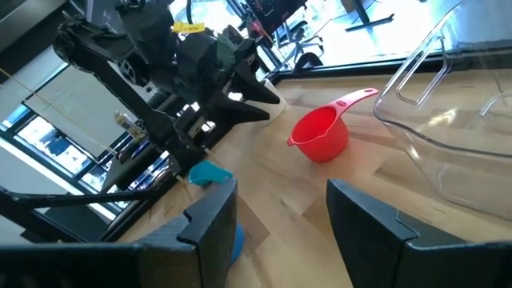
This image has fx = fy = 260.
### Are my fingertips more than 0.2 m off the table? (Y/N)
N

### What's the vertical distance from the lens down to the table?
Around 0.233 m

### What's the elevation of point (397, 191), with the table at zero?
Around 0.000 m

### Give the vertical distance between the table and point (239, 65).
Around 0.174 m

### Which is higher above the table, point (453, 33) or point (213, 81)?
Point (213, 81)

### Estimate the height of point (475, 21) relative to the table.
Around 0.087 m

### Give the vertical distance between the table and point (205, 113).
Around 0.161 m

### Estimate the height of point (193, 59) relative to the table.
Around 0.221 m

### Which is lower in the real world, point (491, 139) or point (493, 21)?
Point (491, 139)

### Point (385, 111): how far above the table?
Around 0.100 m

